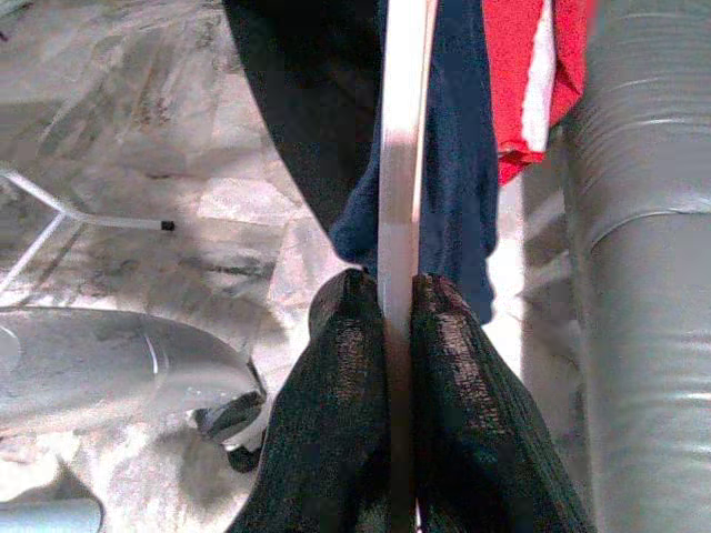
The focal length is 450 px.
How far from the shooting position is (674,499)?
0.358 meters

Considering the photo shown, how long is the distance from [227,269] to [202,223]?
15.7cm

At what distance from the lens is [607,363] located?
464 mm

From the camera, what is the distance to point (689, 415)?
379 millimetres

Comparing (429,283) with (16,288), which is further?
(16,288)

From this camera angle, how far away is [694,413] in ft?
1.241

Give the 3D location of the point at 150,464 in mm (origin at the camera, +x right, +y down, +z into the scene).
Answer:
(-372, 368, 808)

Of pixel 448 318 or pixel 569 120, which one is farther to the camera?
pixel 569 120

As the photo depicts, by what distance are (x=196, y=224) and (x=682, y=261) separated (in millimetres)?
945

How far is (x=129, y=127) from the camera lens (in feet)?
4.318

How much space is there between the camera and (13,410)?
26.9cm

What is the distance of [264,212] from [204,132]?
379 mm

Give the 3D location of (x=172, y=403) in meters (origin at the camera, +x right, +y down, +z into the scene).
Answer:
(-0.161, 0.125, 0.393)

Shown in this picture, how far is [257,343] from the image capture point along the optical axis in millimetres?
874

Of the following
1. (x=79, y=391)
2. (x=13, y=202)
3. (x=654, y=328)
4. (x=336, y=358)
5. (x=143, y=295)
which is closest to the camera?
(x=336, y=358)

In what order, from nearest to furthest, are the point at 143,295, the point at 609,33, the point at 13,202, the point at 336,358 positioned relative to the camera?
the point at 336,358
the point at 609,33
the point at 143,295
the point at 13,202

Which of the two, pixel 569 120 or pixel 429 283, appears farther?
pixel 569 120

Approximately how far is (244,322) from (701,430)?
2.417 ft

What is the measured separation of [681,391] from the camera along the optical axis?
0.391m

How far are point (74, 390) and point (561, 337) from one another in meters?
0.747

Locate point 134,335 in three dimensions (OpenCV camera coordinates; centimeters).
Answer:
(-17.6, 5.9, 35.6)

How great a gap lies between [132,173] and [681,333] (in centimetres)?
123.5

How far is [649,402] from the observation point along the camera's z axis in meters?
0.403
